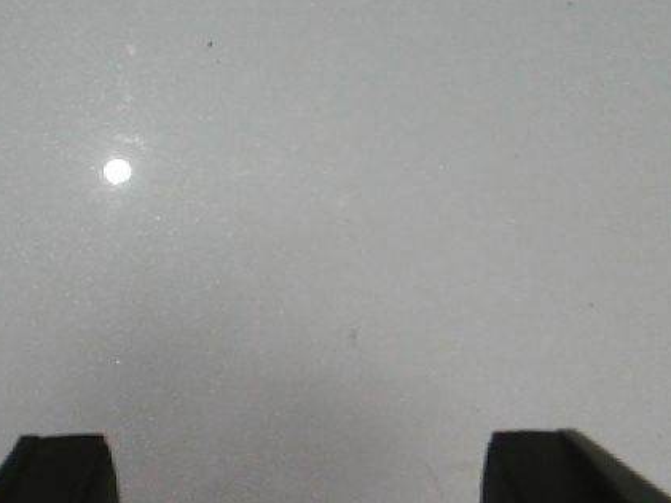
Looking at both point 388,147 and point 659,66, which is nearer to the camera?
point 388,147

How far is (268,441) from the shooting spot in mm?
284

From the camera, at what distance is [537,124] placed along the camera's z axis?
345 millimetres

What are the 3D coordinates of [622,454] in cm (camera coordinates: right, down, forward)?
(10.3, 7.3, 28.9)

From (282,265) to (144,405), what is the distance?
0.252 feet

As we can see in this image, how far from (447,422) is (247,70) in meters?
0.175

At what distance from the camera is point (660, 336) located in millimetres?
308

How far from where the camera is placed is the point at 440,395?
0.294 m

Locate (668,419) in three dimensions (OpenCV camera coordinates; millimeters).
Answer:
(121, 62, 295)

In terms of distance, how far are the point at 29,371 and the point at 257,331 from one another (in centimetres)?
8.8

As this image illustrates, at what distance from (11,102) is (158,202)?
0.083 meters

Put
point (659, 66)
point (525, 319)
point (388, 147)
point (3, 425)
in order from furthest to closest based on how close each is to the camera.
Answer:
point (659, 66) > point (388, 147) > point (525, 319) > point (3, 425)

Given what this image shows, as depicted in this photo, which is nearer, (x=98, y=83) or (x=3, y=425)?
(x=3, y=425)

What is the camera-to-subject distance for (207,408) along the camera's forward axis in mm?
288

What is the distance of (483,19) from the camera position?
0.367 meters

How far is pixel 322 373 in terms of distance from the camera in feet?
0.969

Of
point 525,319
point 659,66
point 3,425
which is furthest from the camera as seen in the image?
point 659,66

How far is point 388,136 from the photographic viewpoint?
340mm

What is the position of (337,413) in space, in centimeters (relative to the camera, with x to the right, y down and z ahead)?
(0.1, 6.0, 29.0)

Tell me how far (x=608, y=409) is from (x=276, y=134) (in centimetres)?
17.1

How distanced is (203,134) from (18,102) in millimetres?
83

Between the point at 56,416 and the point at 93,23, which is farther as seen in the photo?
the point at 93,23

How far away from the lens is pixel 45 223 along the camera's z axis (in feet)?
1.034
